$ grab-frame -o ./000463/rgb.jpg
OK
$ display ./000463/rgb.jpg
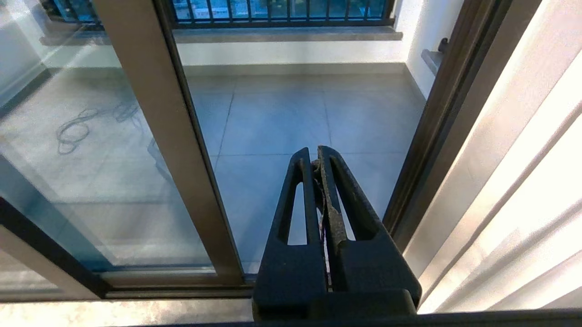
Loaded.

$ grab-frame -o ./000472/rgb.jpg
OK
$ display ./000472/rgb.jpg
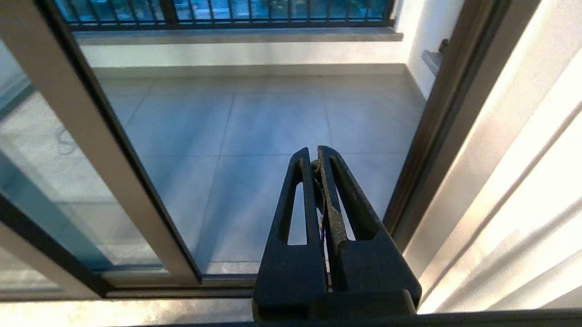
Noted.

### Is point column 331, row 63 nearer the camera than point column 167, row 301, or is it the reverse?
Point column 167, row 301

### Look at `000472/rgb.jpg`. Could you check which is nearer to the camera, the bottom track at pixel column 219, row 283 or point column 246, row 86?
The bottom track at pixel column 219, row 283

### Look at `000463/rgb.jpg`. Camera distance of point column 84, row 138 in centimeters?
60.7 centimetres

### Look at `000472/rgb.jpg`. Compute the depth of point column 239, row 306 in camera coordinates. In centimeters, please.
98.9 centimetres

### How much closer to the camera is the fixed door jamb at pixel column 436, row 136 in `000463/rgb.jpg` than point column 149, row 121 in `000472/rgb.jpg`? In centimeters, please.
117.0 centimetres

